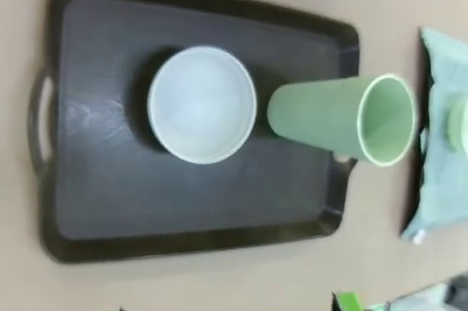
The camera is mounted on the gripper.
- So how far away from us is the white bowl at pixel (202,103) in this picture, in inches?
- 18.5 inches
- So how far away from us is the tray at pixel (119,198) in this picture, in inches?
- 18.0 inches
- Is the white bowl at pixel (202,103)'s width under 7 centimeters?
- No
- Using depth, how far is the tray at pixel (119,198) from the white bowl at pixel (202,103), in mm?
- 140 millimeters
